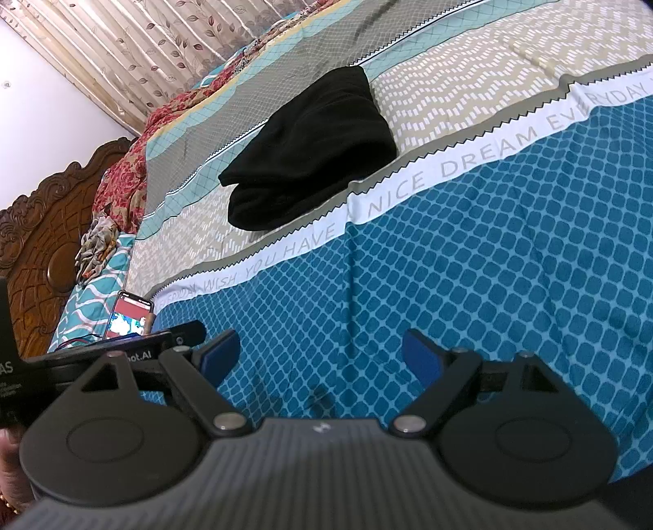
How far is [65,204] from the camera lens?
38.13 inches

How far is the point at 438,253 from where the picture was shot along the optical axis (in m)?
0.20

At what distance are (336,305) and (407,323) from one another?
67 mm

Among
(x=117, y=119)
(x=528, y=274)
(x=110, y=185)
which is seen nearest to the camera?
(x=528, y=274)

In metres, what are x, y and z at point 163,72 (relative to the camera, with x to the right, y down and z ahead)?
(-0.775, -0.928, 1.102)

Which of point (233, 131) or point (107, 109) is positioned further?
point (107, 109)

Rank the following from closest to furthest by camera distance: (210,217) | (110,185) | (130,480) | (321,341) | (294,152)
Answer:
(130,480)
(321,341)
(294,152)
(210,217)
(110,185)

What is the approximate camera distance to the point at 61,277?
854mm

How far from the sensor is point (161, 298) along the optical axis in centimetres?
47.2

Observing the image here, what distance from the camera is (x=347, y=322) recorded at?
0.728 ft

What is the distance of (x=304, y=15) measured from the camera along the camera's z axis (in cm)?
72.0

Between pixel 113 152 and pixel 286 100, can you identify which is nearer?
pixel 286 100

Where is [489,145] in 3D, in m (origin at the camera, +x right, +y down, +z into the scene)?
(0.138, -0.099, 0.212)

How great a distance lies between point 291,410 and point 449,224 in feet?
0.59

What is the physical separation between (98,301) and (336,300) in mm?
844

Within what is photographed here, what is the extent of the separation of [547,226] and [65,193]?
1.58 meters

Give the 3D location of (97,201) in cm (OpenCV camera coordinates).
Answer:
(-97.6, -27.5, 103.1)

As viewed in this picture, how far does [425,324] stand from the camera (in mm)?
179

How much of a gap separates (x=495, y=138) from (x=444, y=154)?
49 millimetres

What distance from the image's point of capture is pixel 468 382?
0.231 feet

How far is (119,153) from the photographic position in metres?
1.22

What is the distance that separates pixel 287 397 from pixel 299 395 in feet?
0.04

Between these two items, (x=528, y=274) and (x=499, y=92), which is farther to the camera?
(x=499, y=92)
